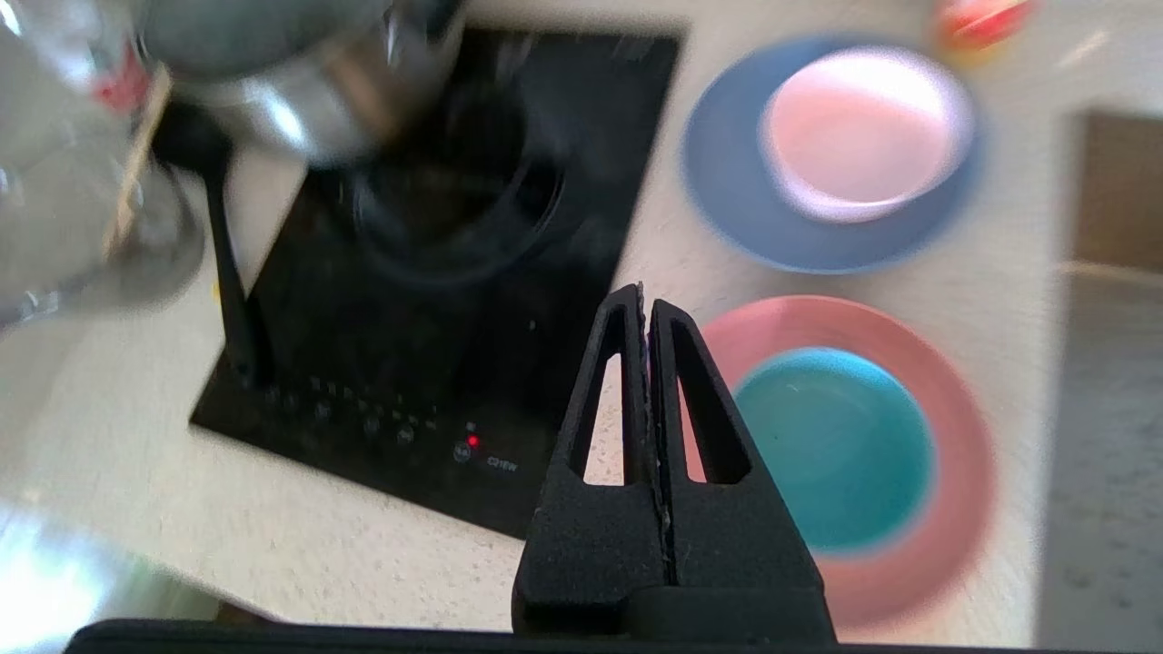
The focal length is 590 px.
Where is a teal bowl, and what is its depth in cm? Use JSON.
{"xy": [833, 419], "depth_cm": 35.2}
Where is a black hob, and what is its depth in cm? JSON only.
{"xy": [438, 273], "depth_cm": 45.9}
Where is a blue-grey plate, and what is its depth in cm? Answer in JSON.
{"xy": [797, 243], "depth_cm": 39.1}
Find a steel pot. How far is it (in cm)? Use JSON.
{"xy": [313, 74], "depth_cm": 37.8}
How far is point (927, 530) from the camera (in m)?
0.32
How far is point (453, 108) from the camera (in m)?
0.50
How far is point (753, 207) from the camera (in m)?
0.41
